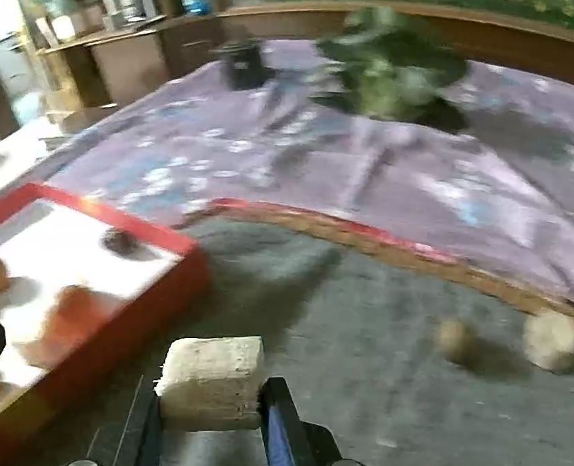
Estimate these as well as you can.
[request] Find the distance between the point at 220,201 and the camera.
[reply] 32.5 centimetres.
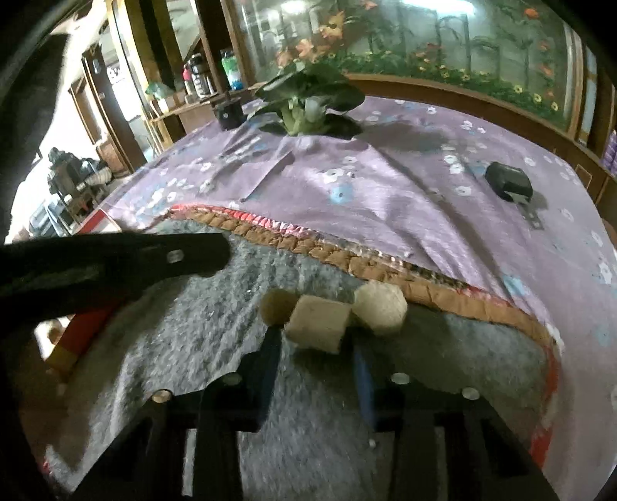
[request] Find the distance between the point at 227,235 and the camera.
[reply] 18.6 centimetres.
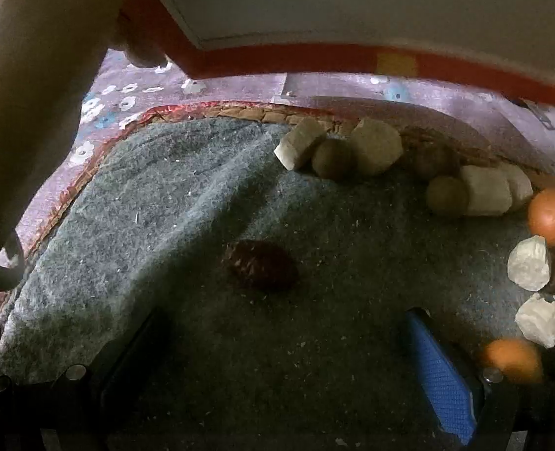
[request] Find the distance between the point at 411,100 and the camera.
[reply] 21.4 centimetres.
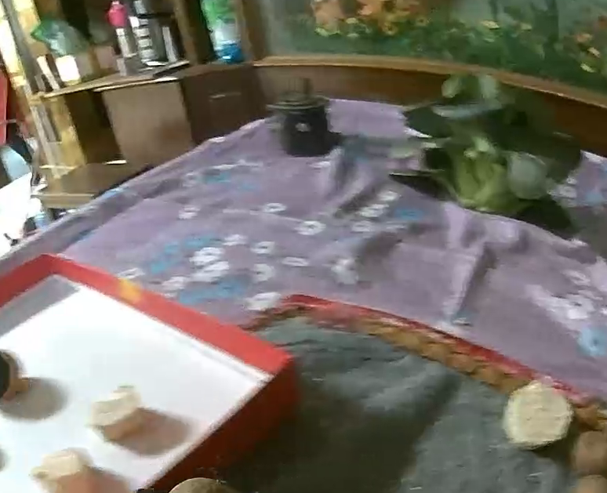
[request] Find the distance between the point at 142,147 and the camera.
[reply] 172.8 centimetres.
